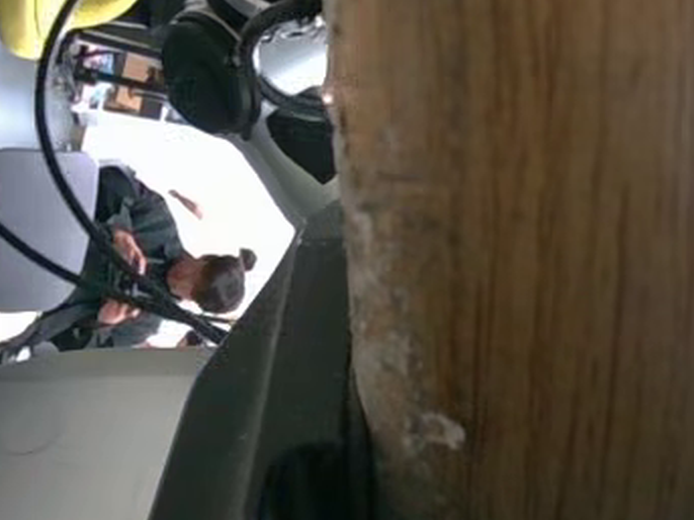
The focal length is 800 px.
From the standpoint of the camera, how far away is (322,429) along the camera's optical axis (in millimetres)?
59

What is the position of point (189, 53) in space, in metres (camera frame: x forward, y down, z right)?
(0.361, -0.094, -0.071)

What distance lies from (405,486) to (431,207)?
0.069ft

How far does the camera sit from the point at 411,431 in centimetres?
5.6

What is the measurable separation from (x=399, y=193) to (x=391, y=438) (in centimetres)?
1.8

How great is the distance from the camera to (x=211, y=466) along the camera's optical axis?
0.196ft

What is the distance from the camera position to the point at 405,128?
0.05 m

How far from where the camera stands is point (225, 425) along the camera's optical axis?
2.46 inches

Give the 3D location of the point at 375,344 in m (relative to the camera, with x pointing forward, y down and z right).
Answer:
(0.056, 0.006, 0.002)

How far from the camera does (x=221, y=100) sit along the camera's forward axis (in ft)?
1.18

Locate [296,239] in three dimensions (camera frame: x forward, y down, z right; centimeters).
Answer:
(7.7, -0.2, -0.5)

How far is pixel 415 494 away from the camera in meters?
0.06

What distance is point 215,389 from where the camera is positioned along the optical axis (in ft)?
0.22

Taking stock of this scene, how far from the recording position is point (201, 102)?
0.37 m
